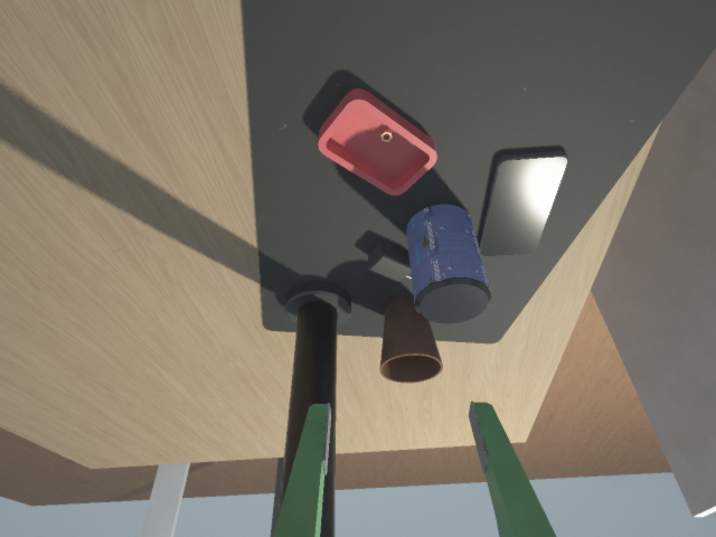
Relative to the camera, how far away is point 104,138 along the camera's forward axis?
0.403m

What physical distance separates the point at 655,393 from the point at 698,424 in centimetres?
15.1

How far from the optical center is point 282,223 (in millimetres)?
485

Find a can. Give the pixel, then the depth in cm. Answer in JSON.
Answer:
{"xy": [446, 265], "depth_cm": 40.6}

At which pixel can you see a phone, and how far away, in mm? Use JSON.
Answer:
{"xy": [520, 201], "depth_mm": 455}

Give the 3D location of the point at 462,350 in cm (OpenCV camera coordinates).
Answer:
(17.3, 13.6, 71.5)

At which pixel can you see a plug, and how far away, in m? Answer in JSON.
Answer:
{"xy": [389, 262], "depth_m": 0.501}

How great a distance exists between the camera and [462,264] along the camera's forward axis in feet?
1.333

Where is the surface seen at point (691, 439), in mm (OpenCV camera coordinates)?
(696, 355, 902)

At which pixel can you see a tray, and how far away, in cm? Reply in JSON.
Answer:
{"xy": [366, 145], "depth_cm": 40.6}

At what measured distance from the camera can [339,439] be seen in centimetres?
103.0

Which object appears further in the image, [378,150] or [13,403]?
[13,403]

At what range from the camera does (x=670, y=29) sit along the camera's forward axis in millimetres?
334

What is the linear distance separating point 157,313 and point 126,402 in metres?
0.348

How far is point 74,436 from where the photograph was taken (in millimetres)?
997

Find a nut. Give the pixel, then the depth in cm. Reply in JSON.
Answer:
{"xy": [386, 138], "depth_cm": 39.8}

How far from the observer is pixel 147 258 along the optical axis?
0.532 metres

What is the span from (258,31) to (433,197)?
8.97 inches

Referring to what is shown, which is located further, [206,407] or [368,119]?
[206,407]

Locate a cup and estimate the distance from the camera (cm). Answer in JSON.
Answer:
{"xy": [406, 341], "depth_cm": 54.3}

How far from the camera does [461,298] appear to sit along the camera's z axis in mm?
412

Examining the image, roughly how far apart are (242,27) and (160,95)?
0.098 metres

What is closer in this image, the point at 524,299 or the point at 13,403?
the point at 524,299
